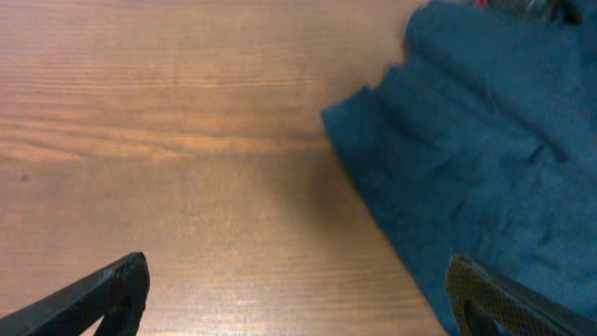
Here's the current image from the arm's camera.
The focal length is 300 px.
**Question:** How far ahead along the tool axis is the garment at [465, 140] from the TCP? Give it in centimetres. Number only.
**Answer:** 20.3

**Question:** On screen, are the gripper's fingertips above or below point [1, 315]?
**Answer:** above

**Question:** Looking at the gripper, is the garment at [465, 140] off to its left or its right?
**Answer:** right

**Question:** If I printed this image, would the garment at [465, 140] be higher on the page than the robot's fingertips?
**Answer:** yes

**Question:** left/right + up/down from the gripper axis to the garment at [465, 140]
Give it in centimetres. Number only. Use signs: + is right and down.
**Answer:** 16.1, 2.6

